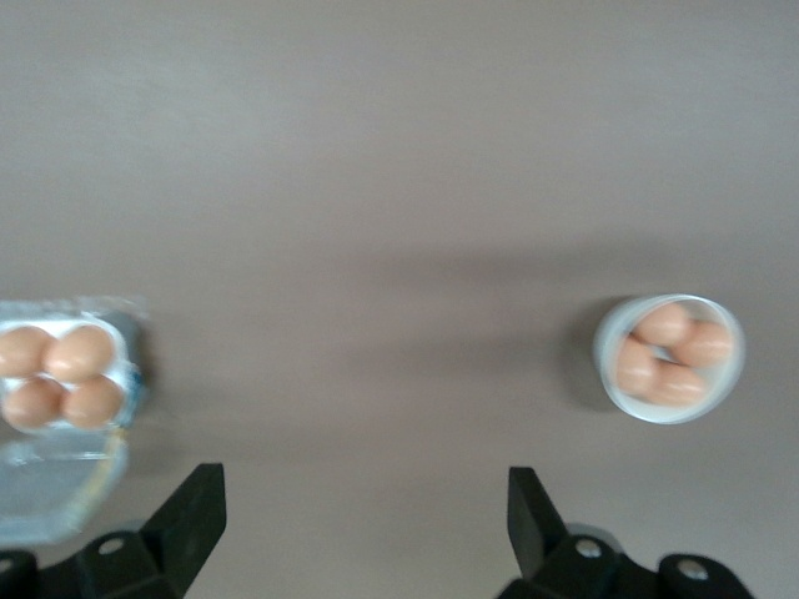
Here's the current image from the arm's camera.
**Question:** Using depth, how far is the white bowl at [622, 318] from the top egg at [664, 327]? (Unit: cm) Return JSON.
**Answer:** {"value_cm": 3.3}

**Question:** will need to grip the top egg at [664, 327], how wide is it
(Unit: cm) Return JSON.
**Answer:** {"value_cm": 4.4}

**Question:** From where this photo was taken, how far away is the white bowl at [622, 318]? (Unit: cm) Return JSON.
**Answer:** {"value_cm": 41.6}

